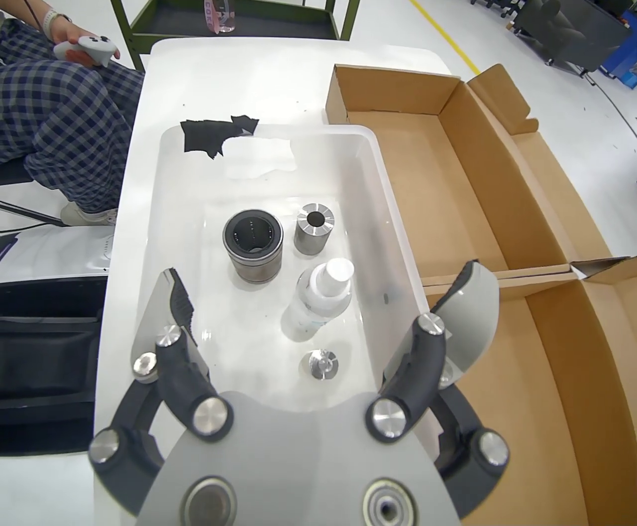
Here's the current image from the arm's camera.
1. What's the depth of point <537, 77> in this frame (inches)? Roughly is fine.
Around 76 inches.
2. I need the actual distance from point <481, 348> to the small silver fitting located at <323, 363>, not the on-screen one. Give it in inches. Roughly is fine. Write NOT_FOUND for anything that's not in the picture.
Around 5 inches.
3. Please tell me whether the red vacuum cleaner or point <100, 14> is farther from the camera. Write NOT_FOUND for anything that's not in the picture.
NOT_FOUND
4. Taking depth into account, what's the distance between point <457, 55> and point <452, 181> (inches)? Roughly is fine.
Around 94 inches.
